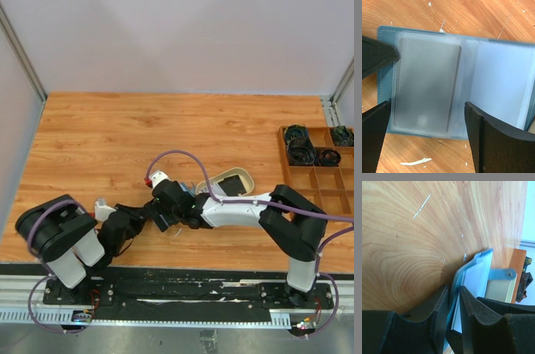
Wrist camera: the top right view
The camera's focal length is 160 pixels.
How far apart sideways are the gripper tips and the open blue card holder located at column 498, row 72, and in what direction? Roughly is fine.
To be in line with the open blue card holder located at column 498, row 72, the fingertips should slide 7 centimeters to the right.
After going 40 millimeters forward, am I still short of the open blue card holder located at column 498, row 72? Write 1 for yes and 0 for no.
0
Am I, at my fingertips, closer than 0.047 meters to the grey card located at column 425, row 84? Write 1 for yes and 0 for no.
1
